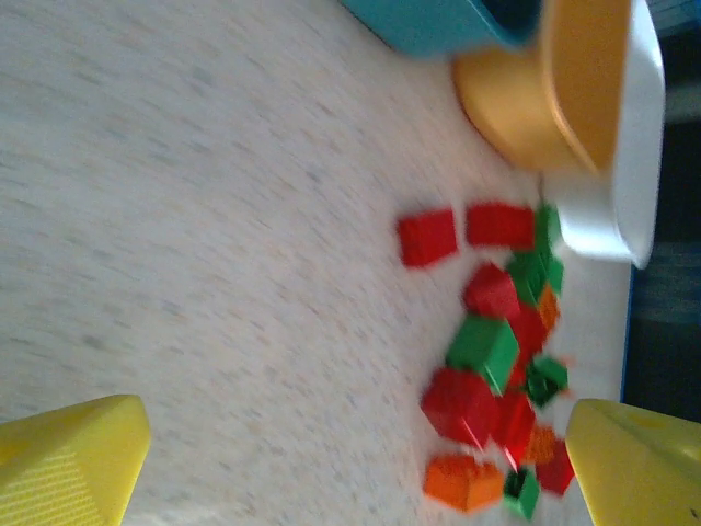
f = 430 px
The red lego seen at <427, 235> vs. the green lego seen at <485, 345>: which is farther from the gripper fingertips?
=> green lego
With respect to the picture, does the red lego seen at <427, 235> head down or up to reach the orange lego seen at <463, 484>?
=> down
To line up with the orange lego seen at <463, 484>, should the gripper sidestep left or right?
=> right
